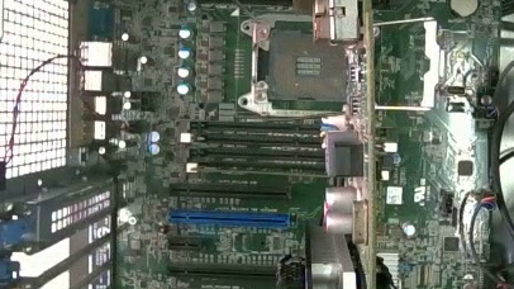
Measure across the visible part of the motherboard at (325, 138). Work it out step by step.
True span: about 29.0 cm
Edge pixels: (93, 142), (485, 136)
Apparent span = sqrt((485 - 93)^2 + (142 - 136)^2) = 392 px
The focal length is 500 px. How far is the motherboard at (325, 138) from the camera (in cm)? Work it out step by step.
Distance from the camera = focal length * true span / apparent span = 500 * 29.0 / 392 = 37.0 cm
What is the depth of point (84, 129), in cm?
35.9
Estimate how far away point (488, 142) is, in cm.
37.3
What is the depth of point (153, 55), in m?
0.373
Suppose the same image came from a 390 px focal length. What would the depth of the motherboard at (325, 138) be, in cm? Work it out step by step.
Distance from the camera = focal length * true span / apparent span = 390 * 29.0 / 392 = 28.9 cm
